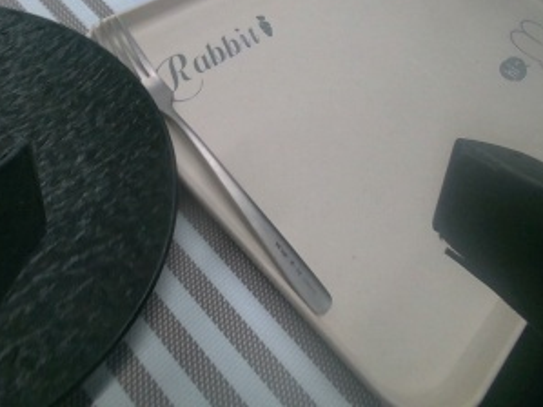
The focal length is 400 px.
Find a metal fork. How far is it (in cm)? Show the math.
Pixel: (111, 33)
Endpoints: (102, 24), (329, 308)
Size in the image = sqrt((329 - 102)**2 + (308 - 24)**2) = 364 px
Real size ~ 19.7 cm
Depth = focal length * real size / size in the image = 400 * 19.7 / 364 = 21.6 cm
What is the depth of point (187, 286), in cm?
18.0
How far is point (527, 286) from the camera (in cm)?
6.9
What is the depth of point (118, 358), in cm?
16.1
